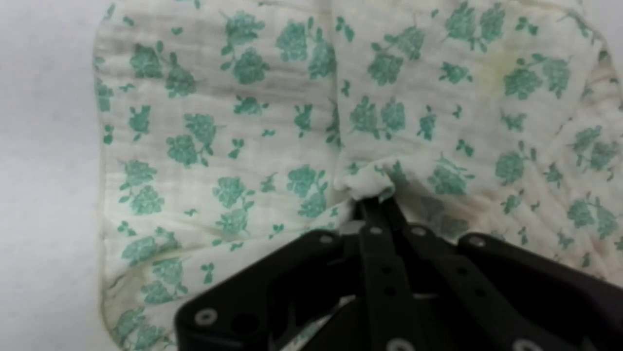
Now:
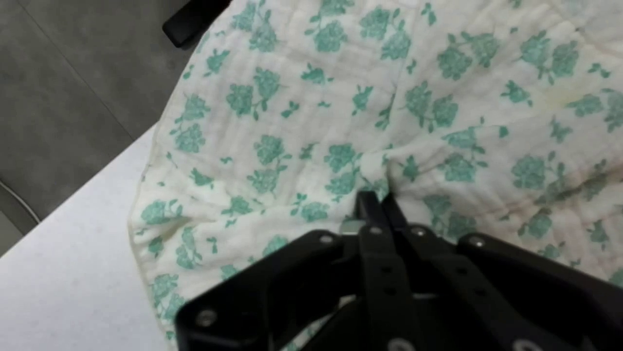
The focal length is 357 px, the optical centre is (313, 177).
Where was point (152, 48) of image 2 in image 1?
out of view
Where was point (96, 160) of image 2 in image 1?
out of view
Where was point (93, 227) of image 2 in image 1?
out of view
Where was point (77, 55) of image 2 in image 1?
out of view
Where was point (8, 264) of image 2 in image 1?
out of view
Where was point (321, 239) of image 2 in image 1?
on the gripper
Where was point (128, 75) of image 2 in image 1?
out of view
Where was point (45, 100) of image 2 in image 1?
out of view
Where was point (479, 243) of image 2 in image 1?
on the gripper
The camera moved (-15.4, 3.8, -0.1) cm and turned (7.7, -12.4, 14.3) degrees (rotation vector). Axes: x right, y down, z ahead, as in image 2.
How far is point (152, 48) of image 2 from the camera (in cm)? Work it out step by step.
Same point in image 1: out of view, so can't triangulate
Depth ~ 105.0 cm
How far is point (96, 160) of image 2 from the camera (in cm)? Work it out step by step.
Same point in image 1: out of view, so can't triangulate
Depth ~ 111.7 cm
